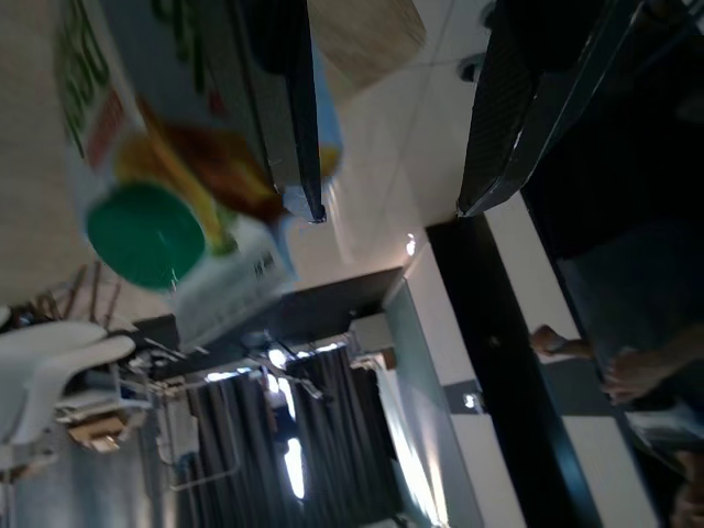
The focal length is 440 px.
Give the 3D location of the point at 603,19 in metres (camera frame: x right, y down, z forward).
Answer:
(0.035, -0.035, 0.061)

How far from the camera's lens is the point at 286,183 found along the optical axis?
0.09 m

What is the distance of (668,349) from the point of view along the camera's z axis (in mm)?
883

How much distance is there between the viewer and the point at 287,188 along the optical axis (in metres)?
0.09

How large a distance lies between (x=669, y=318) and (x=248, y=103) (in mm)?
1088

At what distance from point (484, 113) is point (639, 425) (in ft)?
3.63

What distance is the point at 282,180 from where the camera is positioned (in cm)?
8.8

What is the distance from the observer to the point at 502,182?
8.9cm

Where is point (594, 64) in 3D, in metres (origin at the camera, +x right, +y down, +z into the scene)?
(0.035, -0.030, 0.064)

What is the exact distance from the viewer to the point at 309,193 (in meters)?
0.10

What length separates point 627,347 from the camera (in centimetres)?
95.4

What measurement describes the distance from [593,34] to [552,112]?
1.2 cm

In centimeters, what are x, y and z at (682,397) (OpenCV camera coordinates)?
(69.9, 26.8, 92.2)

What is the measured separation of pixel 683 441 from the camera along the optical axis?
930mm

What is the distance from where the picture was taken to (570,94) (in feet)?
0.22
